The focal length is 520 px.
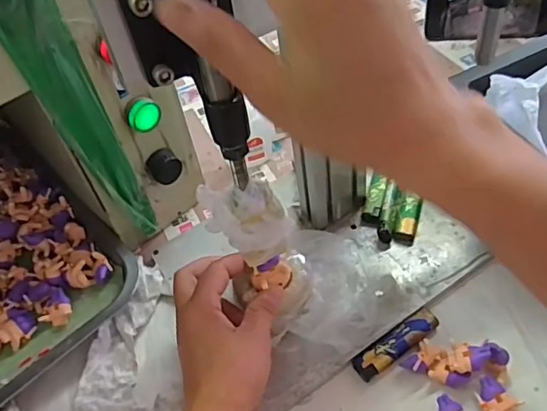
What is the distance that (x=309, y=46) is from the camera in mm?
190

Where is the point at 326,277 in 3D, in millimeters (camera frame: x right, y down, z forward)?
(47, 64, 465)

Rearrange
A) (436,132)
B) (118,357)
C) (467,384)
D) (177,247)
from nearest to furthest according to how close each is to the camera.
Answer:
1. (436,132)
2. (467,384)
3. (118,357)
4. (177,247)

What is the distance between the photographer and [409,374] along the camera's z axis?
0.417 meters

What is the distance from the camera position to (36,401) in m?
0.434

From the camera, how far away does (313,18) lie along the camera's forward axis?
0.185m

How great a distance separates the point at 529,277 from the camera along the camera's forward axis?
24.3cm

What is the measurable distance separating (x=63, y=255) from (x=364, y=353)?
0.950 feet

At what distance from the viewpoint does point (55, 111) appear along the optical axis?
1.244 ft

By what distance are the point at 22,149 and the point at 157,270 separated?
0.792 feet

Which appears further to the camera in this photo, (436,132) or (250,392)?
(250,392)

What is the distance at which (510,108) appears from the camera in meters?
0.434

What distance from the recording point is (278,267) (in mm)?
411

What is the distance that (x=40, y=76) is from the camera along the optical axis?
361 millimetres

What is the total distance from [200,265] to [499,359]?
0.243m

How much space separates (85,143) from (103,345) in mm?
178

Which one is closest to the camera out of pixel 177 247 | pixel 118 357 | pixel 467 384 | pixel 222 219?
pixel 222 219

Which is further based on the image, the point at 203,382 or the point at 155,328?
the point at 155,328

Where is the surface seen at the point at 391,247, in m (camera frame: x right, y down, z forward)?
(0.111, 0.040, 0.485)

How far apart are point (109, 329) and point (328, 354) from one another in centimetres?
19.7

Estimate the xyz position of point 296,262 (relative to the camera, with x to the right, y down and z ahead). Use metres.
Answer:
(0.019, 0.047, 0.431)

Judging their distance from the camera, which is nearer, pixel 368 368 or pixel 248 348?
pixel 248 348

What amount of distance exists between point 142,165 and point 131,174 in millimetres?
13
